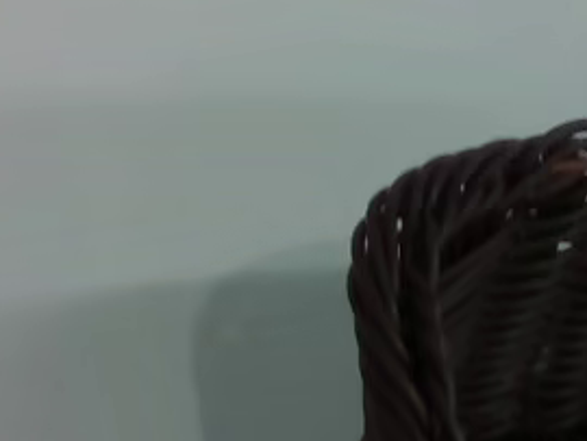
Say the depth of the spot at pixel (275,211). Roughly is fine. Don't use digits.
Forty centimetres

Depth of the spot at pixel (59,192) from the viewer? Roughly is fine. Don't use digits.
Thirty-eight centimetres

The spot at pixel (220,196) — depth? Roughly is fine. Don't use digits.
Forty centimetres

